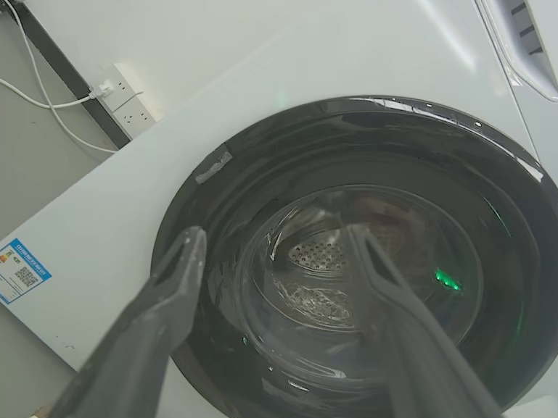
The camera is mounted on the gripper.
Q1. I want to know how far the spot at (234,154) is from the camera. Roughly is fine. Don't use digits.
A1. thirty-seven centimetres

Q2. what is distance of the spot at (93,57) to the camera
Roughly is fine. Don't use digits.
A2. ninety-five centimetres

Q3. Relative to the spot at (313,85), how far back does the spot at (276,248) sit? Roughly is fine. Don't use digits.
A3. eleven centimetres

Q4. Distance between the spot at (22,245) and the spot at (12,370) please
Roughly is fine. Don't use digits.
A4. nineteen centimetres

Q5. The spot at (33,233) is how far from the camera? Roughly is fine. Don't use digits.
A5. forty-eight centimetres

Q6. In this picture, how far from the camera is the spot at (12,370)? Roughly is fine. Don't use digits.
A6. fifty-one centimetres

Q7. What distance separates the spot at (93,57) from the spot at (276,248)? Roughly is fine. Don't use digits.
A7. eighty-two centimetres

Q8. What's the straight distance from the spot at (33,233) over to the spot at (313,85)? Roughly is fine. Don't use digits.
A8. forty-two centimetres

